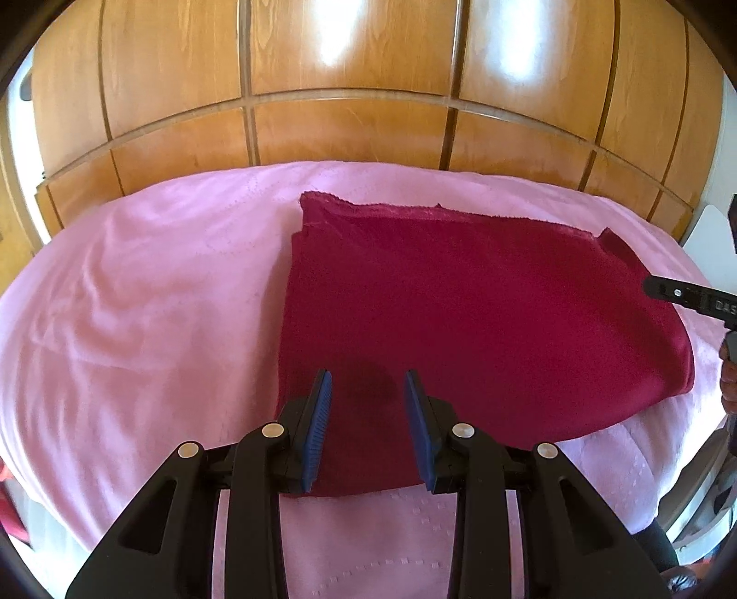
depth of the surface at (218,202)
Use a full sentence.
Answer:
The surface at (218,202) sits 34.1 centimetres from the camera.
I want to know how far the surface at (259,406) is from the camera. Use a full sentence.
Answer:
From where the picture was taken, the surface at (259,406) is about 15.5 centimetres away.
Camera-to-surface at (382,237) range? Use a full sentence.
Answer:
Looking through the camera, the surface at (382,237) is about 23.1 centimetres away.
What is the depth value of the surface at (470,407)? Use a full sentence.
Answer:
The surface at (470,407) is at a depth of 14.0 centimetres.
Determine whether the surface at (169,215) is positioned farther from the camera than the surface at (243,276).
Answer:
Yep.
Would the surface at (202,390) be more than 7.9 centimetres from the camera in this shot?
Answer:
Yep.
